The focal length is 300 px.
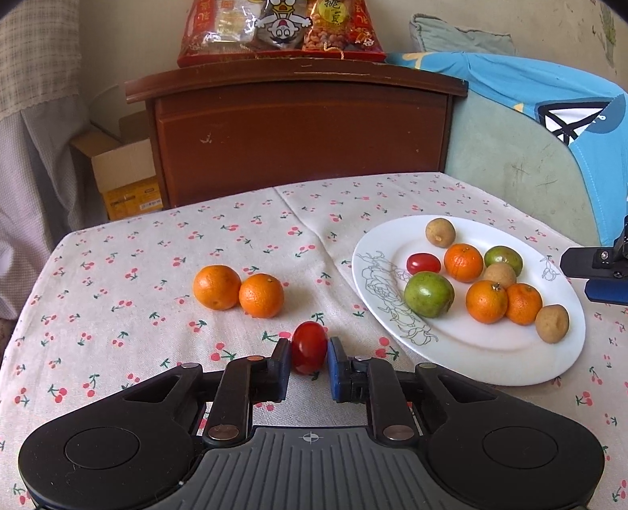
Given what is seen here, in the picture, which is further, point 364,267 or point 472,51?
point 472,51

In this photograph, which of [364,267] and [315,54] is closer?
[364,267]

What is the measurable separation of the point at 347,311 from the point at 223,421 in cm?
14.1

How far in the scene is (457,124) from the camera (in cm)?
43.0

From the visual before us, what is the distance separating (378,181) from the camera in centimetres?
40.2

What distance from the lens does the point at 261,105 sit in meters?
0.338

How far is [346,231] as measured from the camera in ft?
0.932

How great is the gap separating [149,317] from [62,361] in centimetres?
7.8

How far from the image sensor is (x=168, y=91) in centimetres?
28.4

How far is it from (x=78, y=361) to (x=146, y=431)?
0.512 ft

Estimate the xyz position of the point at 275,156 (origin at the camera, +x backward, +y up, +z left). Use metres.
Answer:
(-0.380, 0.130, 0.050)

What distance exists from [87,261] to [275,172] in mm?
260

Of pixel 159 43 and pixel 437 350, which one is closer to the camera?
pixel 437 350

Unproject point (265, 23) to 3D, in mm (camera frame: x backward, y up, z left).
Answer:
(-420, 422, 85)

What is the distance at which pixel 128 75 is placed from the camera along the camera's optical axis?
0.539 metres

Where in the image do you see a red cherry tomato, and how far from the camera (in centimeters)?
[309, 347], 13.9 centimeters

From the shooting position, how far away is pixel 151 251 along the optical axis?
259mm

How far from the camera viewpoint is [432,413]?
0.069 meters
